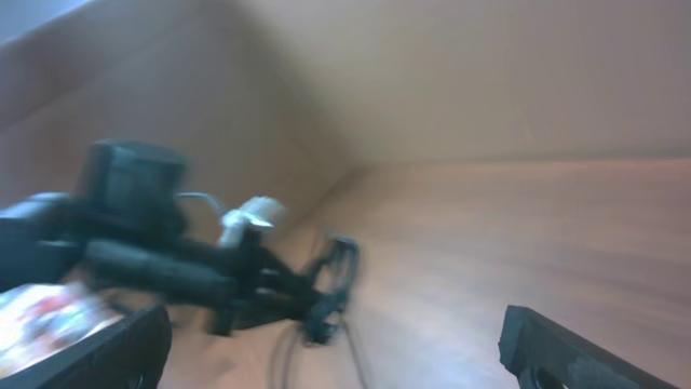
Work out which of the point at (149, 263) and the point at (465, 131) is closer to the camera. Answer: the point at (149, 263)
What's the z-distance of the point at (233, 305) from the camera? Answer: 12.0 inches
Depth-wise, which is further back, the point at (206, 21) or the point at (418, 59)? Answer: the point at (206, 21)
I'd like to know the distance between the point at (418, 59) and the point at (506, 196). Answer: 12.2 inches
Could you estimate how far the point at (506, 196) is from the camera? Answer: 23.4 inches
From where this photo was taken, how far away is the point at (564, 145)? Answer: 23.2 inches
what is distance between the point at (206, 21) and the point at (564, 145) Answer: 35.2 inches
